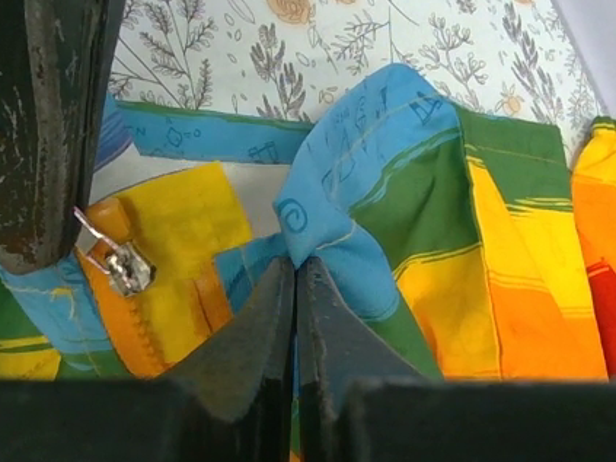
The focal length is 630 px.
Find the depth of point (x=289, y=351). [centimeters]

9.9 cm.

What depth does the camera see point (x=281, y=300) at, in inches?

4.5 in.

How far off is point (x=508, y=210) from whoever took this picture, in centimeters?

34.3 cm.

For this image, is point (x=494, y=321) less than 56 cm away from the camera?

Yes.

